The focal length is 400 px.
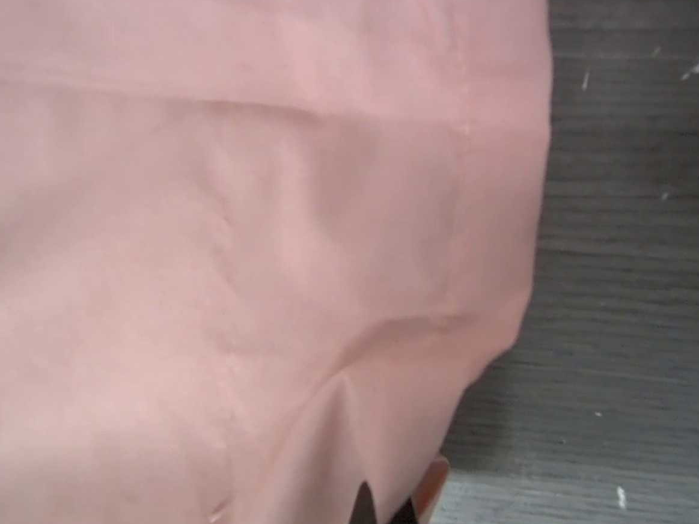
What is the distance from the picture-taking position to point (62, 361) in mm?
105

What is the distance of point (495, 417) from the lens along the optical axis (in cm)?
10.8

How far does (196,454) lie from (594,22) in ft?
0.45

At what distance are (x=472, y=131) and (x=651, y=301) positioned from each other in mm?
61

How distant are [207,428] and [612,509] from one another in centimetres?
11.0

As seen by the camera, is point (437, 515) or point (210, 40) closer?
point (210, 40)

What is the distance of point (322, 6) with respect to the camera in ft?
0.28

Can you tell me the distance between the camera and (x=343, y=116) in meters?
0.09

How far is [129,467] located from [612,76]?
0.486 ft

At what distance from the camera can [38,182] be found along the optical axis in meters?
0.10

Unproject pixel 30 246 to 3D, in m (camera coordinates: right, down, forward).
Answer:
(-0.073, -0.003, 0.102)

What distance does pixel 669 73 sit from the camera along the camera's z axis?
88 millimetres

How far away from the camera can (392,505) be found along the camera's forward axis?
79 mm

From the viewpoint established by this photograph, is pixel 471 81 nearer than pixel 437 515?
Yes

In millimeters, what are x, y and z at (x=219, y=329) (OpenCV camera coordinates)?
(-30, 15, 99)

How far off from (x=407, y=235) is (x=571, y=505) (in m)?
0.09

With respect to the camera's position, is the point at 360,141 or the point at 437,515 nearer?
the point at 360,141

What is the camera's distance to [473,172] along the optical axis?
9.4 centimetres

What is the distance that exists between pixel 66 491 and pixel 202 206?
0.08 meters

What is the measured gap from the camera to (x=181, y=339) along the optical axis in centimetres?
10.1

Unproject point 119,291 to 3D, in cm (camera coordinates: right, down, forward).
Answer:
(-5.3, 0.7, 10.1)
